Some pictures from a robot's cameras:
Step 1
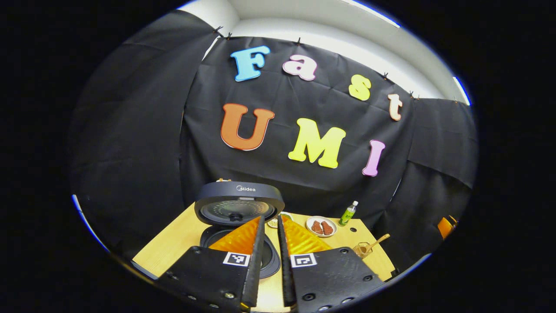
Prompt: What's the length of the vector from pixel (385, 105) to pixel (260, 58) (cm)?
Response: roughly 96.5 cm

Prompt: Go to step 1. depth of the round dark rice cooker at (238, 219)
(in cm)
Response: That's 34.5 cm.

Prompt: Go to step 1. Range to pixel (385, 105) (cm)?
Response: Estimated at 72.7 cm.

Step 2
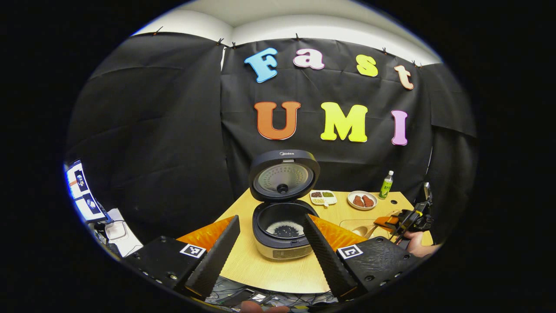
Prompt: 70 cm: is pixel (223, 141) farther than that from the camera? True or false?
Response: true

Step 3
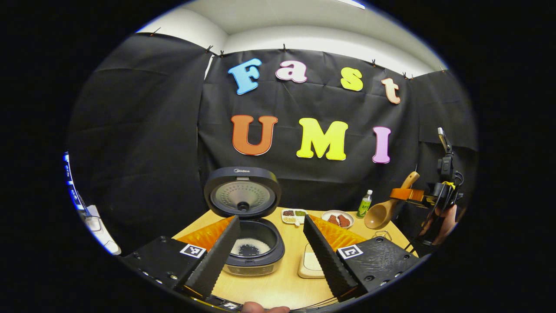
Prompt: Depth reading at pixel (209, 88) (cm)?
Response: Somewhere near 83.8 cm.

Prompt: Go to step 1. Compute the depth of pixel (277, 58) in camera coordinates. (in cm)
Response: About 69.4 cm from the camera.

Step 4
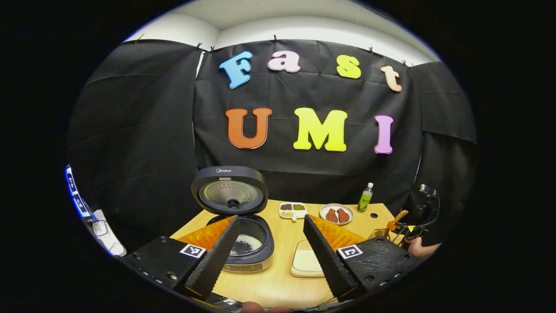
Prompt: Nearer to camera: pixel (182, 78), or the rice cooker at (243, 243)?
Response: The rice cooker at (243, 243) is closer to the camera.

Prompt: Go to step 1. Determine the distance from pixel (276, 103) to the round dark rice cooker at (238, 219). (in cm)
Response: About 71.4 cm.

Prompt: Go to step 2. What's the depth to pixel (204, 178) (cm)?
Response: Close to 85.3 cm.

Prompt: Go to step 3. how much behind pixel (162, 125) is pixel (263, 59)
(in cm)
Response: 20.8 cm behind.

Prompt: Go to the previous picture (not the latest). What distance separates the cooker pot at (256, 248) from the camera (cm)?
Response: That's 38.8 cm.

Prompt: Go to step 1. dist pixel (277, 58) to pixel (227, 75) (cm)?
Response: That's roughly 35.1 cm.

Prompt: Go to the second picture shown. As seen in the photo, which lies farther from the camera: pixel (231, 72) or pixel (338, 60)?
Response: That would be pixel (231, 72).

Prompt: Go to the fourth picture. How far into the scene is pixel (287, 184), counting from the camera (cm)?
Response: Maybe 87.6 cm.

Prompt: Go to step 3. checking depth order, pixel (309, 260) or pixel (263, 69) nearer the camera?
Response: Closer: pixel (309, 260)

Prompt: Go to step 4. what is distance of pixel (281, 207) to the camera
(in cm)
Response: It's roughly 72.4 cm from the lens.

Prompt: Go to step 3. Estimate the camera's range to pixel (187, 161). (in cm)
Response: It's about 81.2 cm away.

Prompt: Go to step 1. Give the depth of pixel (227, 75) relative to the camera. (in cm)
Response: Roughly 70.6 cm from the viewpoint.

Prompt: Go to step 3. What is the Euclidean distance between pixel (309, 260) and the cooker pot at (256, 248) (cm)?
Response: It comes to 19.8 cm.

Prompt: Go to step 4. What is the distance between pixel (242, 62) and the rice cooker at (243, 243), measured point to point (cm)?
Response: 118.3 cm

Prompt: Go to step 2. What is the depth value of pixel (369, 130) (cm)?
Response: 76.6 cm.

